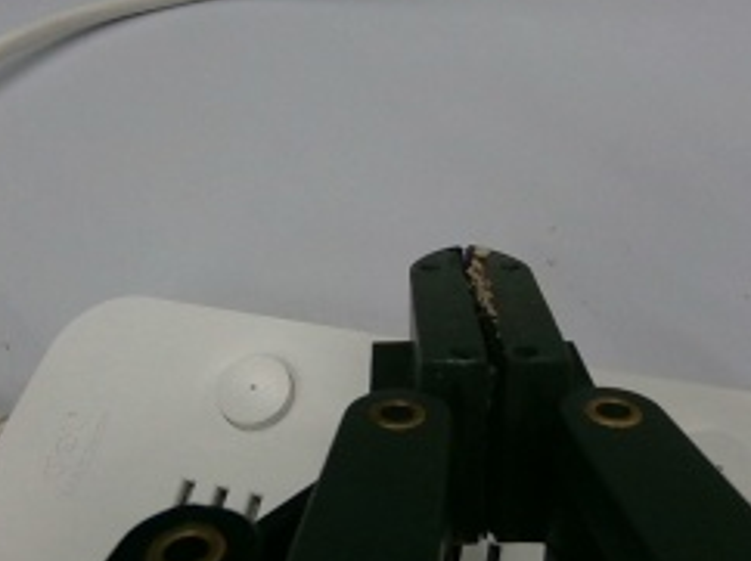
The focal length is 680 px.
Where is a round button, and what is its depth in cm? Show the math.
Pixel: (259, 376)
Endpoints: (218, 393), (290, 393)
Size in the image = 290 - 218 = 72 px
True size ≈ 1.4 cm
Distance from the camera = focal length · true size / size in the image = 680 · 1.4 / 72 = 13.2 cm
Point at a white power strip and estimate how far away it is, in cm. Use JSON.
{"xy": [184, 404], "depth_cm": 12.8}
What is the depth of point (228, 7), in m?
0.25
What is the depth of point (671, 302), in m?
0.17
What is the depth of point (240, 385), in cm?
12.8
